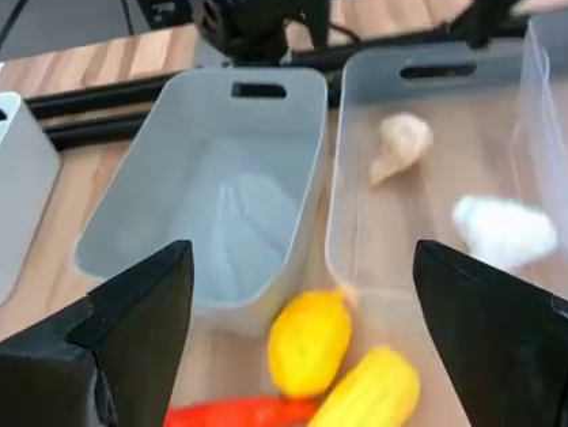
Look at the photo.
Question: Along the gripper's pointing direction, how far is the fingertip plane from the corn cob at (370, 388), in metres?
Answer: 0.094m.

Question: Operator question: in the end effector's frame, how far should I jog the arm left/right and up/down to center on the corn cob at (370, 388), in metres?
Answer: 0.049m right, 0.133m down.

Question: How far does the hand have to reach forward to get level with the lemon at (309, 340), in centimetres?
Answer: 11.6cm.

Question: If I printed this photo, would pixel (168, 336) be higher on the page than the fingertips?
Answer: No.

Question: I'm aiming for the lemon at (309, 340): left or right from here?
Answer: Right.

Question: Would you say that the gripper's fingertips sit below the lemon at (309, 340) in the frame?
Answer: No.

